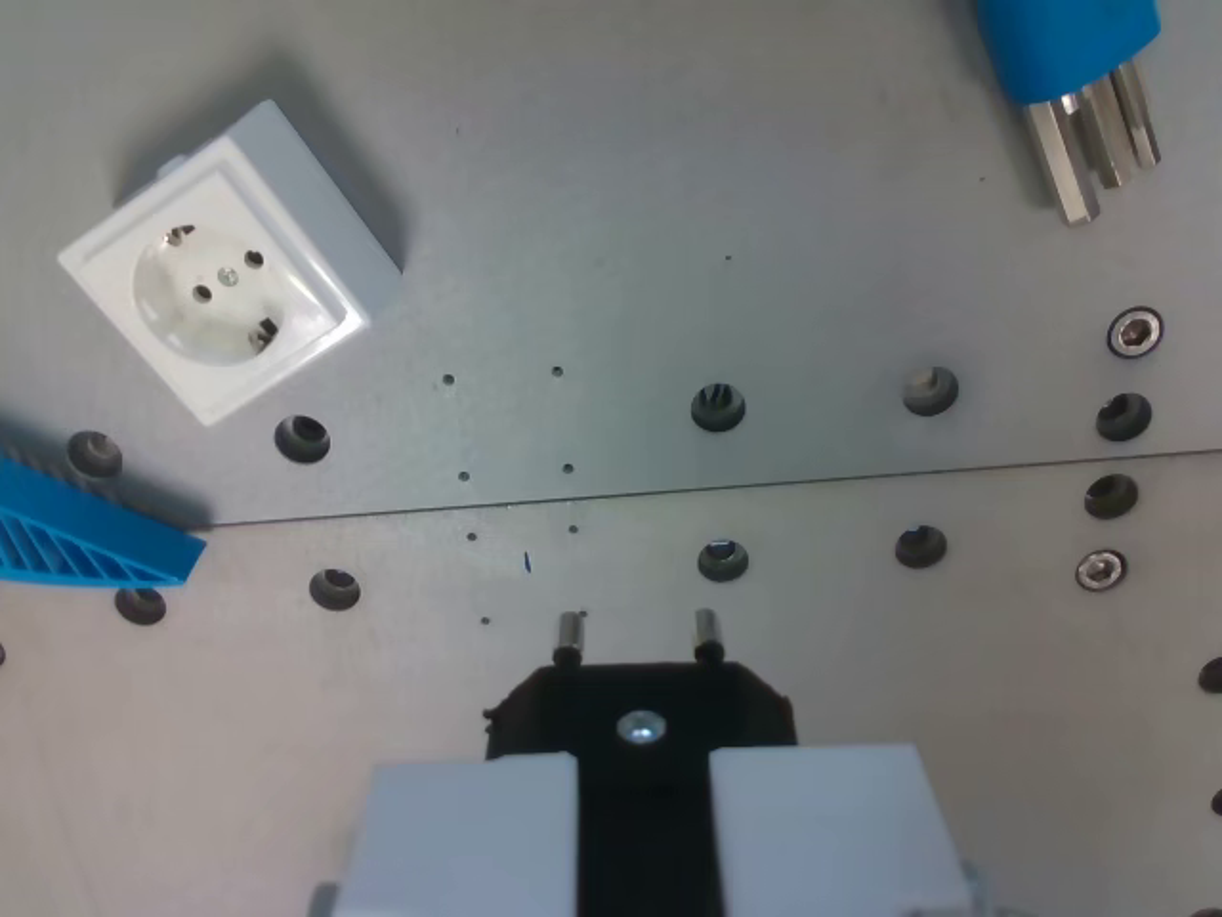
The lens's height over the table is 353 mm.
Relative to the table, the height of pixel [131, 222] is 47 mm.
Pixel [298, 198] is 33 mm above the table.
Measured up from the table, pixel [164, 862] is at 0 mm.
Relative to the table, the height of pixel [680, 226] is 0 mm.
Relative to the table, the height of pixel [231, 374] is 49 mm.
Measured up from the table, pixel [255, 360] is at 50 mm.
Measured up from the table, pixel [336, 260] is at 38 mm.
